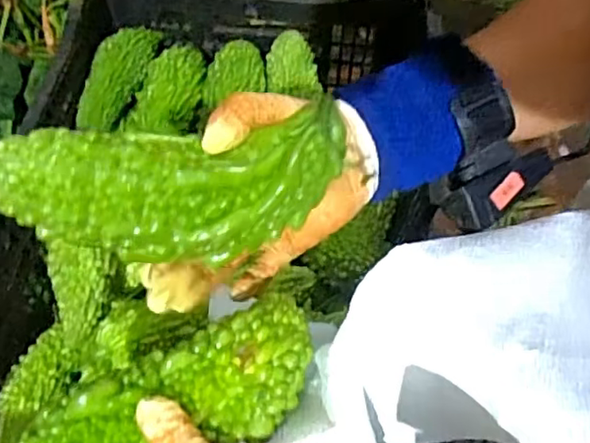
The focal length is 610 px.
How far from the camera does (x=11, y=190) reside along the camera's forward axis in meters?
0.28

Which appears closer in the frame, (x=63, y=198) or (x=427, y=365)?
(x=63, y=198)

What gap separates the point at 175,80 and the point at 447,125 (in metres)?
0.39

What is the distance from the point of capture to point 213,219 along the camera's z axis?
0.29m

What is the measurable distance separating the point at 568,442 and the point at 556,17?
9.90 inches

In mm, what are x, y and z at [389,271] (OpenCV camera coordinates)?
(53, 28, 339)

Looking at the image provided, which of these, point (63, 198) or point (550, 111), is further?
point (550, 111)

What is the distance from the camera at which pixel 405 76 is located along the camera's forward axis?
1.190ft

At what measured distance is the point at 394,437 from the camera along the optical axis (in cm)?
33.8

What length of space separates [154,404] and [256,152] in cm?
13.2

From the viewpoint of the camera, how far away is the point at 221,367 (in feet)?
0.96

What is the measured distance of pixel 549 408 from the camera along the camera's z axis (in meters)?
0.27

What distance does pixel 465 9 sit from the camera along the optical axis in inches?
38.73

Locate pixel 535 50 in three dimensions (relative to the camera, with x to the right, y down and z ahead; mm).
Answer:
(148, -105, 377)

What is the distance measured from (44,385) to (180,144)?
0.34m

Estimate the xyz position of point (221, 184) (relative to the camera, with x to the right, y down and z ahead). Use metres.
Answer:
(-0.036, -0.018, 0.298)

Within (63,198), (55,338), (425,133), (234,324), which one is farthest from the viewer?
(55,338)

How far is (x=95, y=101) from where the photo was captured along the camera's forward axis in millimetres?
649

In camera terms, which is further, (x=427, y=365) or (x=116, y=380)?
(x=427, y=365)

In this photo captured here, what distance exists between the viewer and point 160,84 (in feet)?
2.15

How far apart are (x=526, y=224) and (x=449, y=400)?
11.9 centimetres

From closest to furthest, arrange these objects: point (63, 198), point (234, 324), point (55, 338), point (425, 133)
point (63, 198) → point (234, 324) → point (425, 133) → point (55, 338)

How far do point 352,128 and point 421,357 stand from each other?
0.14 metres
